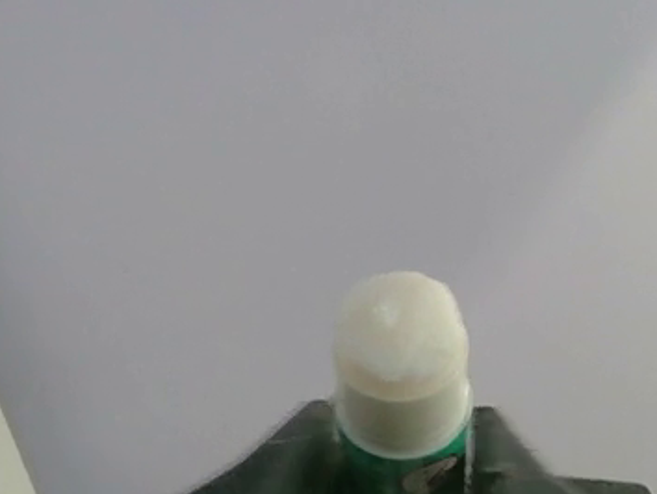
Tip to tip, the small white cap at column 403, row 394 measures about 2cm.
Measured from the camera, the small white cap at column 403, row 394 is 9cm away.
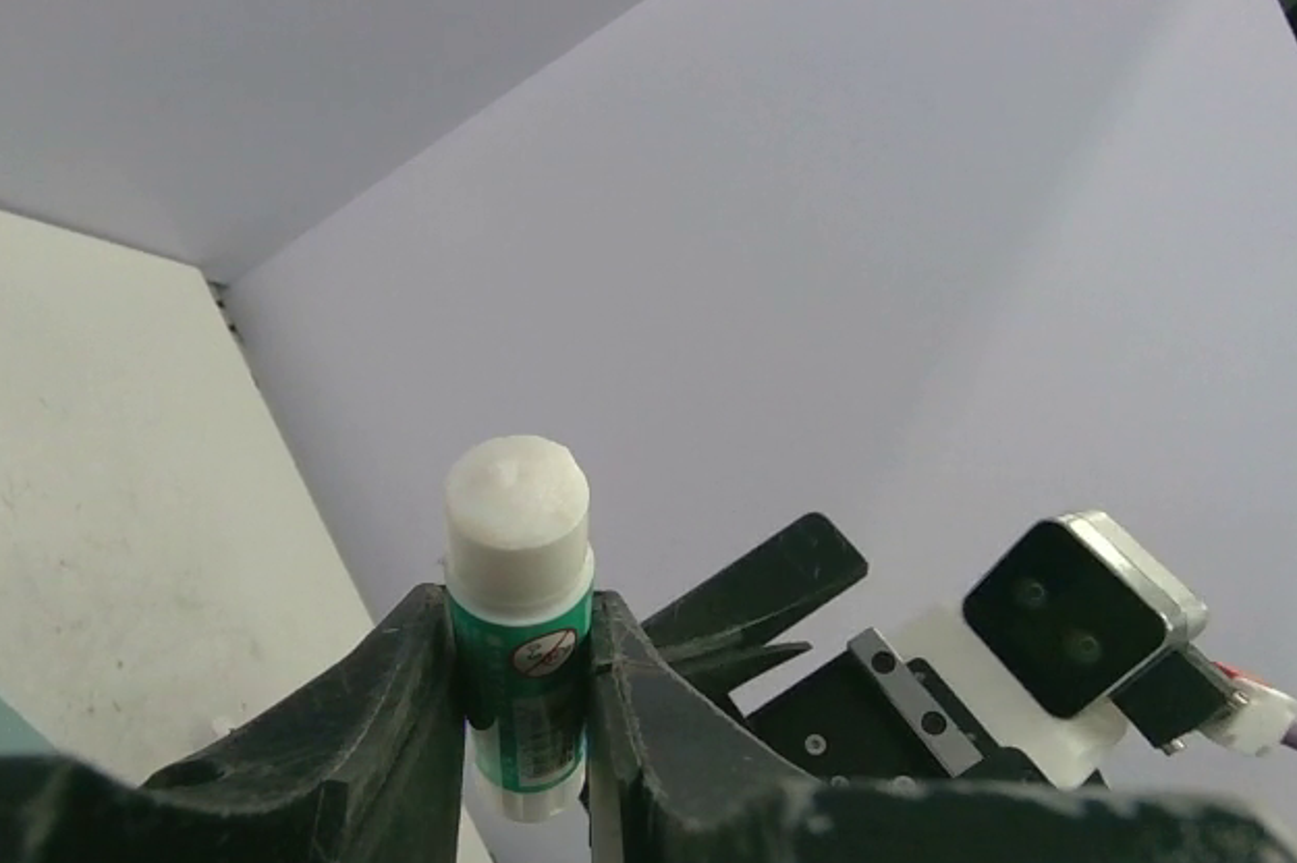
Measured from the camera, the glue tube is 11cm away.
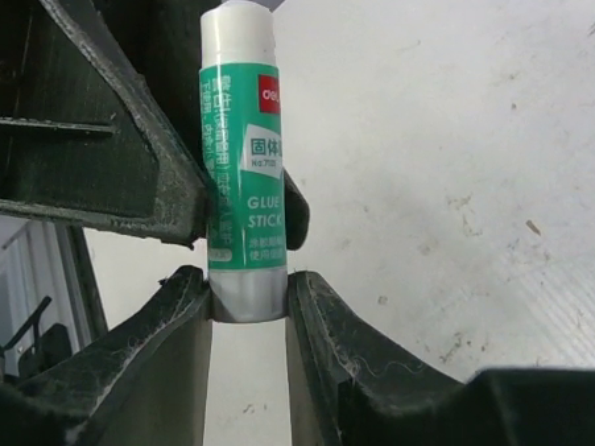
Measured from the camera, the small white cap at column 238, row 34 is 13cm away.
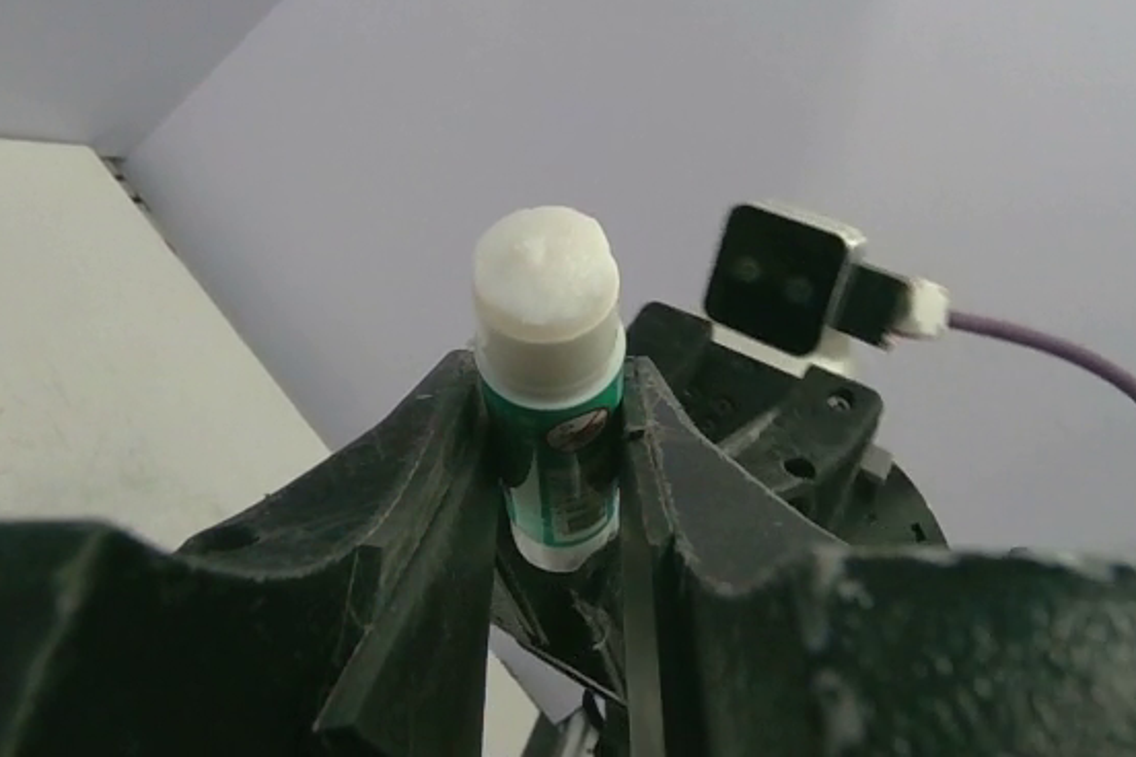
Measured from the camera, the glue tube is 10cm away.
